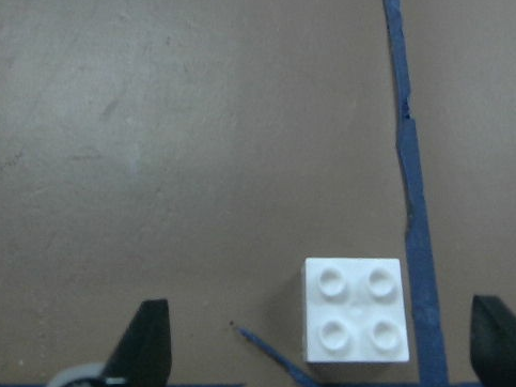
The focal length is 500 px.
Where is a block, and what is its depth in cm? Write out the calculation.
Position in the image: (356, 324)
Opposite edges: (356, 259), (356, 361)
Span in pixels = 361 - 259 = 102 px
Actual span ~ 3.1 cm
Distance from the camera = focal length * actual span / span in pixels = 500 * 3.1 / 102 = 15.2 cm
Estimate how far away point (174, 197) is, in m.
0.196
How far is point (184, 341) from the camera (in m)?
0.174
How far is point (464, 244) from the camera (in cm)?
19.3
